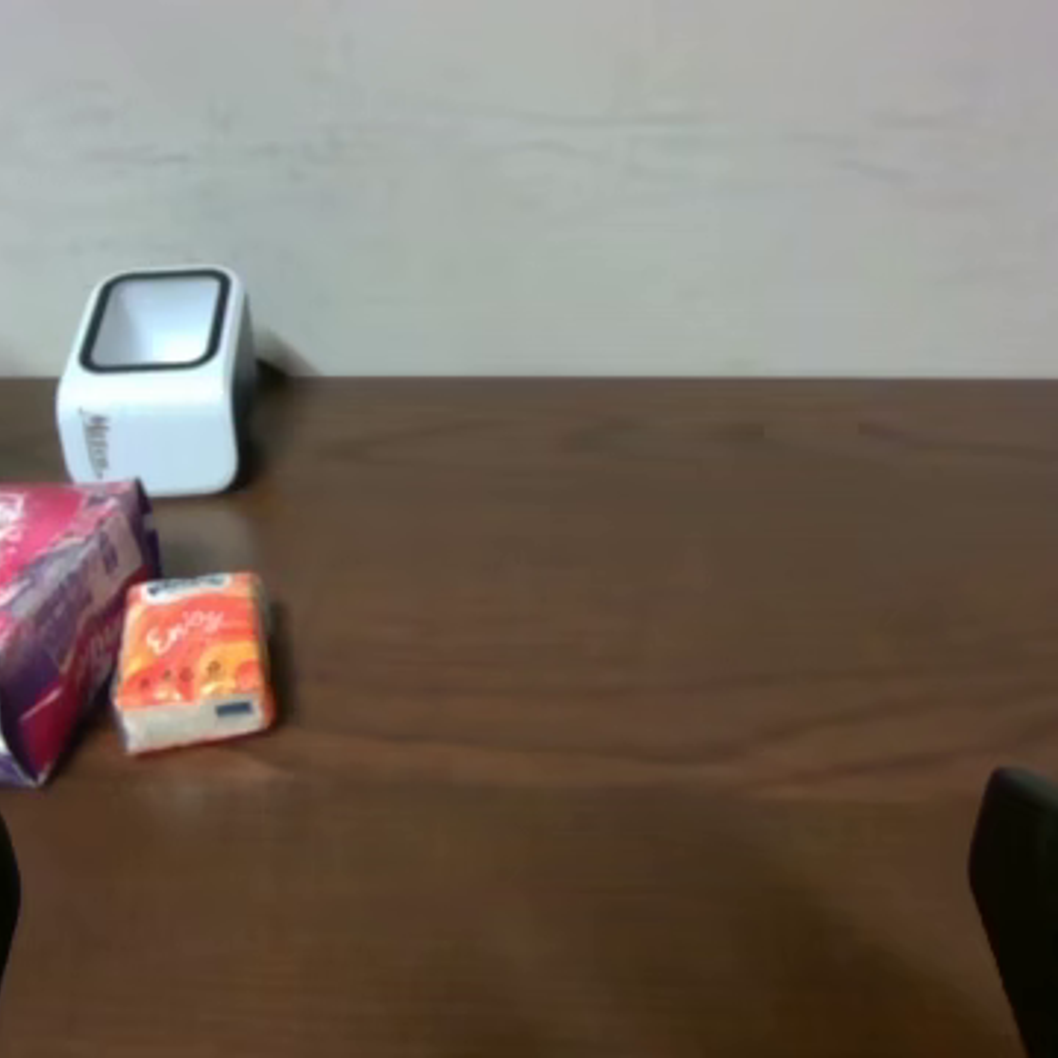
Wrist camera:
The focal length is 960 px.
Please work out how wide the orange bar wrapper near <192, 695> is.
About 2.0 in.
